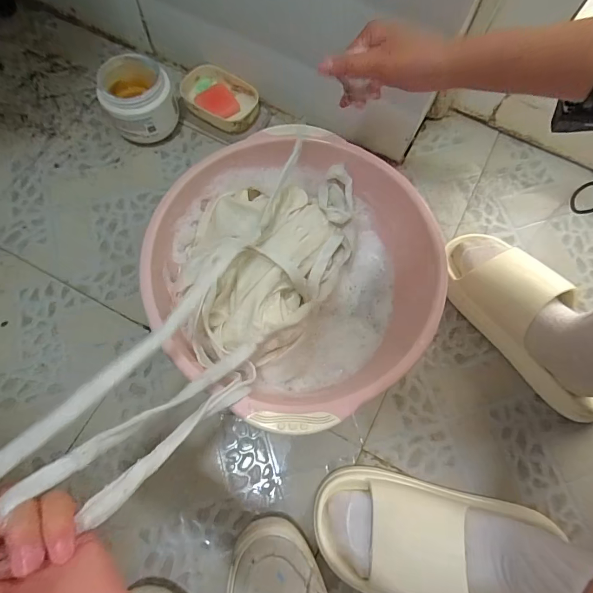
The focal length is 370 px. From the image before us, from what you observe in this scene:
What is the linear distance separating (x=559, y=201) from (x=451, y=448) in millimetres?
419

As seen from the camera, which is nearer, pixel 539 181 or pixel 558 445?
pixel 558 445

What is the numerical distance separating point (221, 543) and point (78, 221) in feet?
1.501

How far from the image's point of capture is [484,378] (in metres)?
0.474

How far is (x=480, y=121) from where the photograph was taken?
614 millimetres

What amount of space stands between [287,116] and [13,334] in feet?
1.679

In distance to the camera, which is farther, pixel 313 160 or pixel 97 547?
pixel 313 160

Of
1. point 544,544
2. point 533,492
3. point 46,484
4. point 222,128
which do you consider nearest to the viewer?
point 46,484

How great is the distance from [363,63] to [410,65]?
4.3cm

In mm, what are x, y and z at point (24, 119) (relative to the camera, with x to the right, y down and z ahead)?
(-432, -280, 590)

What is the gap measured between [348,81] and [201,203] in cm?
20.6

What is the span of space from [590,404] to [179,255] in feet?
1.659

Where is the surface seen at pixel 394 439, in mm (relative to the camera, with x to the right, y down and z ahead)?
(118, 172, 446)

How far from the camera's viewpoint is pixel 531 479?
1.431 feet

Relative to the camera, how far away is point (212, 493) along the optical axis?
42.3 centimetres

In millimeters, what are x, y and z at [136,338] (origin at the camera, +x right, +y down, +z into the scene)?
(-206, 54, 480)

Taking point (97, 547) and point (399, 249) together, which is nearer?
point (97, 547)

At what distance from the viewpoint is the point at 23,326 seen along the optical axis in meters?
0.480

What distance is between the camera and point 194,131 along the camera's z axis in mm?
593

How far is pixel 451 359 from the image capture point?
1.588ft

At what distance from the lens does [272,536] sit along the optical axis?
1.219 ft

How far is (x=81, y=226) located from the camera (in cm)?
52.9

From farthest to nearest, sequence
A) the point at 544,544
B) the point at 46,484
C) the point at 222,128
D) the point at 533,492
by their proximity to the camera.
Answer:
the point at 222,128 > the point at 533,492 > the point at 544,544 > the point at 46,484
